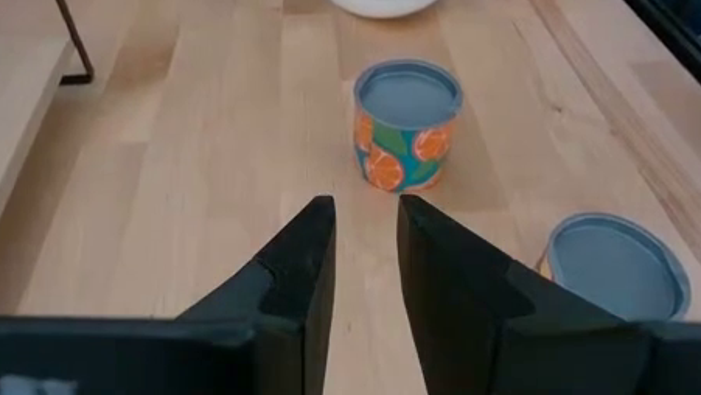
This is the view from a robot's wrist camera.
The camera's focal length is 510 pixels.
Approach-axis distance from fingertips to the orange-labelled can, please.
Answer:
17.9 cm
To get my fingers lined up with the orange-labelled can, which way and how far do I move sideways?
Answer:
4.1 cm right
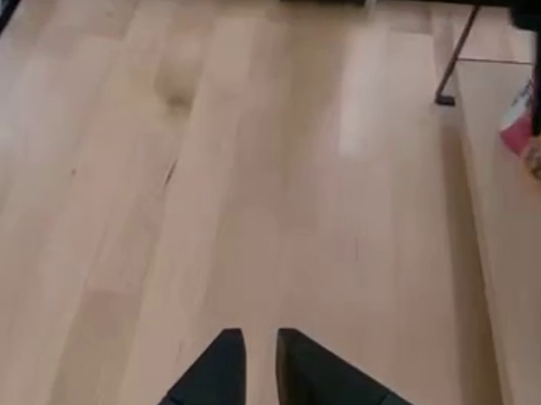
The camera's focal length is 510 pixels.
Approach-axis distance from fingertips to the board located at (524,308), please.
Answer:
20.3 cm
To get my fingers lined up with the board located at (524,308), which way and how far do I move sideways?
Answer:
19.0 cm right
